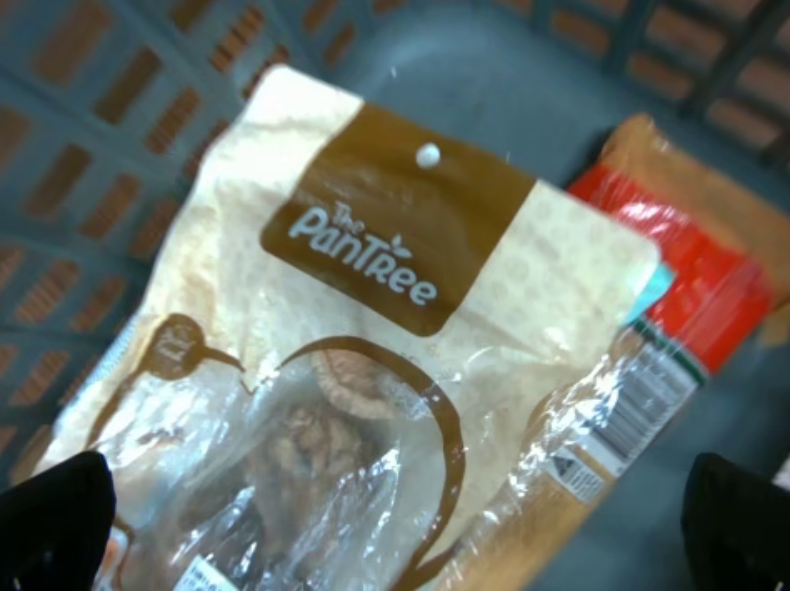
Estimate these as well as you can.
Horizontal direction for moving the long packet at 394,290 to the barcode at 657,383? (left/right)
Right.
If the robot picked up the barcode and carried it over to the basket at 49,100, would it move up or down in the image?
Up.
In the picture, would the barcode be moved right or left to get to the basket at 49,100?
Left.
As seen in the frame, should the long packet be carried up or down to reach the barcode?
Down.
